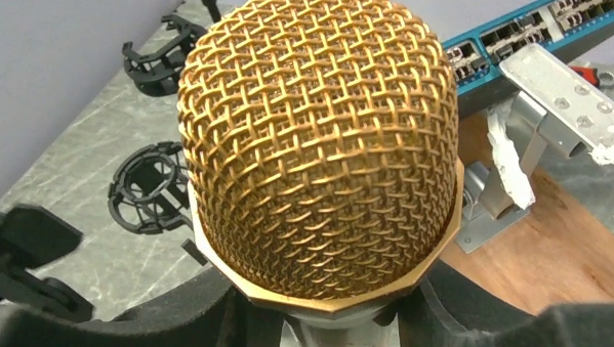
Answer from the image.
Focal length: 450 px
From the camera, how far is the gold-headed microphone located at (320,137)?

about 0.060 meters

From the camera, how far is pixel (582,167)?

about 0.549 meters

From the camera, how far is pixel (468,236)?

about 0.515 meters

